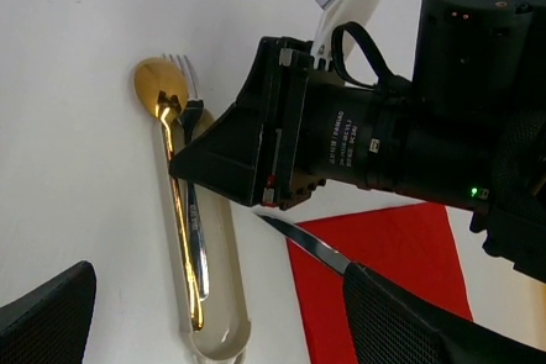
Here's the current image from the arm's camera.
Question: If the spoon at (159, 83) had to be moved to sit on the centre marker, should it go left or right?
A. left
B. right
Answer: B

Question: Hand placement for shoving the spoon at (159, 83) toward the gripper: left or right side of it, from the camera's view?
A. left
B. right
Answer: A

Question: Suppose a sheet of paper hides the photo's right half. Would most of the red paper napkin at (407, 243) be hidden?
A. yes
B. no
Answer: A

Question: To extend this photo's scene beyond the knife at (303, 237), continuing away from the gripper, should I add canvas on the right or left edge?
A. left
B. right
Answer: B

